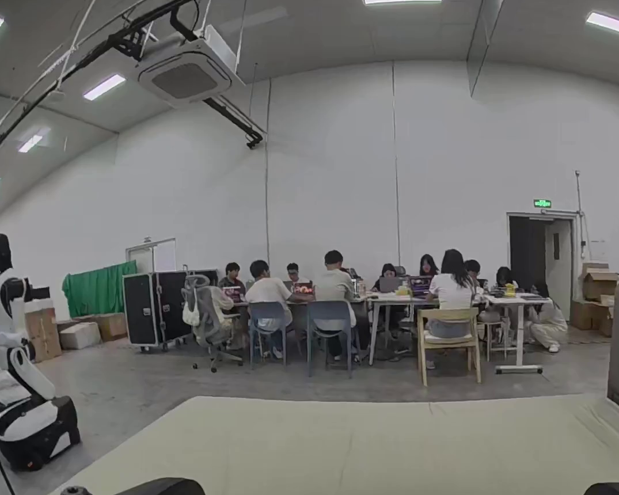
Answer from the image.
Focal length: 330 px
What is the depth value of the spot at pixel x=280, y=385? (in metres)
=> About 2.985 metres
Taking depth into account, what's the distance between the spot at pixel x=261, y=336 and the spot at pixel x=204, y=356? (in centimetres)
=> About 102.0 centimetres
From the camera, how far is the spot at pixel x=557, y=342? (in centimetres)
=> About 323.2 centimetres
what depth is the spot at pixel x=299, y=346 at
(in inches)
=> About 164.6 inches
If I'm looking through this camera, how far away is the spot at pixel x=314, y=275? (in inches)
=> About 246.9 inches
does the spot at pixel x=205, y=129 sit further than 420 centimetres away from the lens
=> Yep
